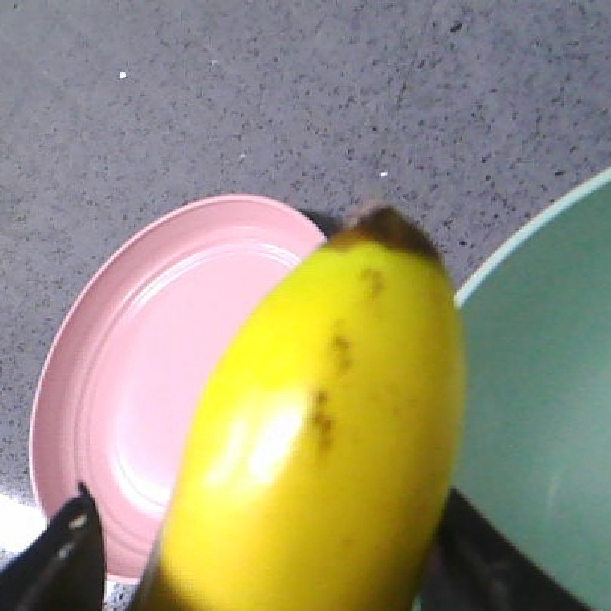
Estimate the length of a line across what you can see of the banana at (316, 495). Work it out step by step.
True size ≈ 3.3 cm
Edge pixels: (187, 446), (430, 539)
Apparent size = √((430 − 187)² + (539 − 446)²) = 260 px
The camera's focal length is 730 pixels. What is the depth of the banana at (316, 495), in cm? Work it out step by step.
Depth = focal length × true size / apparent size = 730 × 3.3 / 260 = 9.3 cm
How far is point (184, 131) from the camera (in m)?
0.491
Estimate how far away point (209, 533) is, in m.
0.089
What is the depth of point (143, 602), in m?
0.097
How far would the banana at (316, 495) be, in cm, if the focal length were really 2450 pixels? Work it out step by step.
Depth = focal length × true size / apparent size = 2450 × 3.3 / 260 = 31.1 cm
